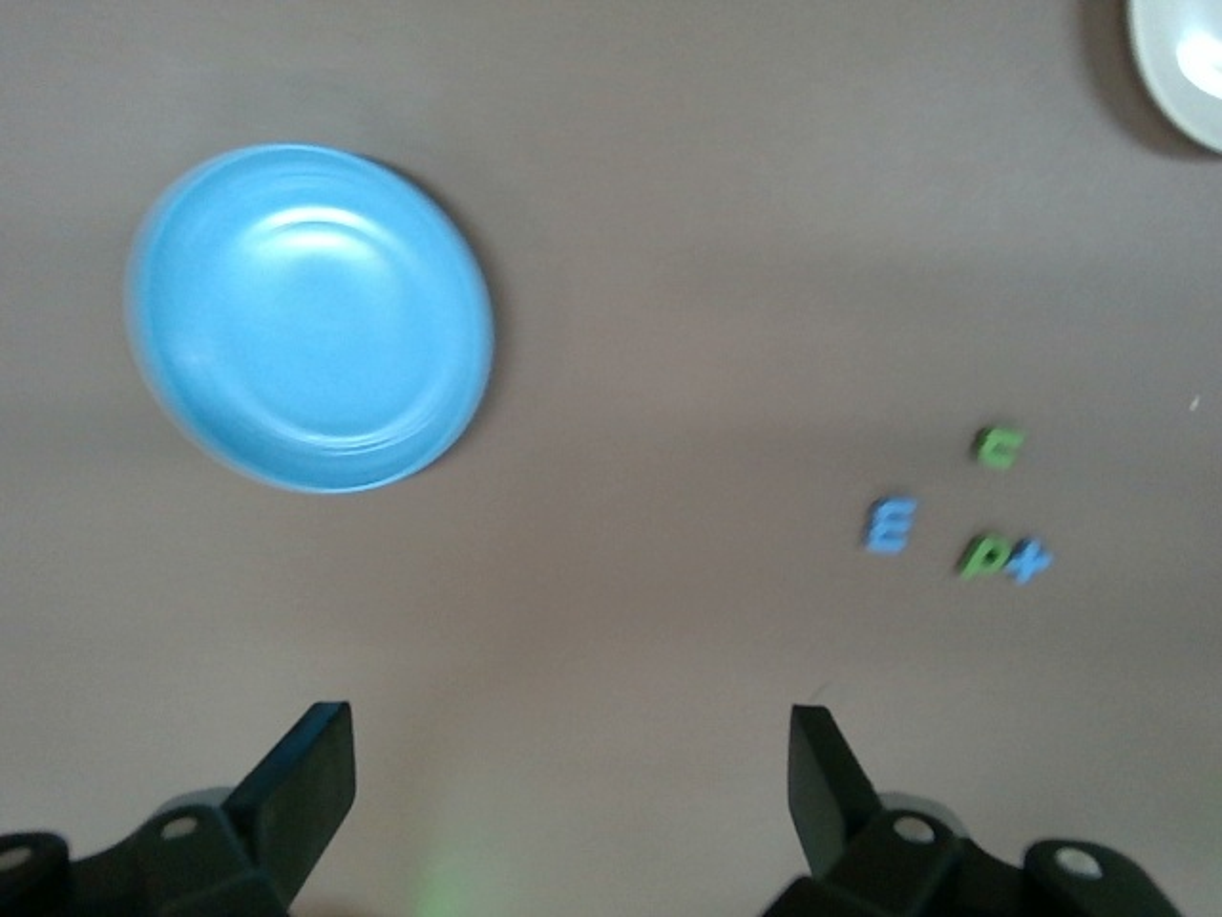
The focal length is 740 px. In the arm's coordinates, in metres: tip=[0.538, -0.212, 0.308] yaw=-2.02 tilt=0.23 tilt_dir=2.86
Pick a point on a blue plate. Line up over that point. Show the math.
Blue plate: pixel (312, 316)
Where the gripper would land: (579, 407)
Offset right in the picture ≈ -0.158 m
Offset up in the picture ≈ 0.061 m
Picture right, in the arm's axes = (cos(yaw), sin(yaw)) = (cos(-2.02), sin(-2.02)) = (-0.434, -0.901)
Picture up, in the arm's axes = (-sin(yaw), cos(yaw)) = (0.901, -0.434)
Move = offset right × picture right + offset up × picture up = -0.158 × (-0.434, -0.901) + 0.061 × (0.901, -0.434) = (0.124, 0.116) m
New position = tip + move = (0.538, -0.212) + (0.124, 0.116) = (0.662, -0.096) m
Length of the move = √(0.124² + 0.116²) = 0.170 m
Lined up already (within 0.02 m)? 0.170 ≥ 0.02, so no
